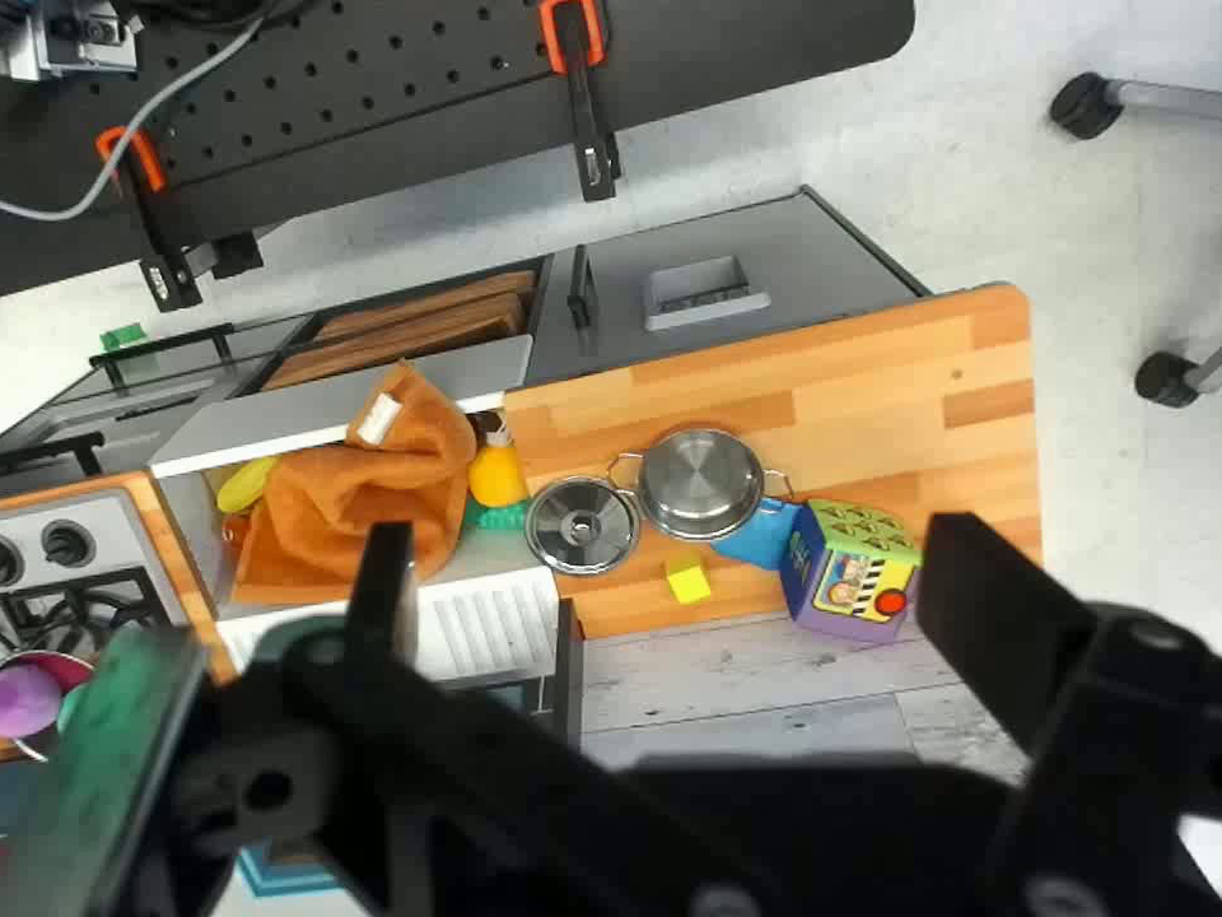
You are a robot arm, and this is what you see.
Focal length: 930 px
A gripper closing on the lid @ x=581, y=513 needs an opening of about 8.8 centimetres.
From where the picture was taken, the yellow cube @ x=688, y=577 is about 77.5 centimetres away.
